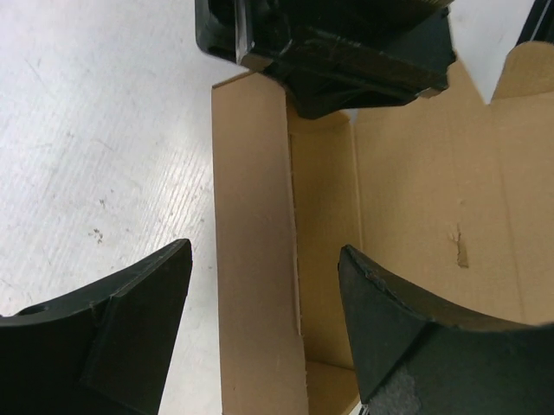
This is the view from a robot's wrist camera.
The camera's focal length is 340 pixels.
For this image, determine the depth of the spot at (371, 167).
9.6 inches
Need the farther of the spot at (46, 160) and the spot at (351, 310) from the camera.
The spot at (46, 160)
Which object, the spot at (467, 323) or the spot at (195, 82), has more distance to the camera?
The spot at (195, 82)
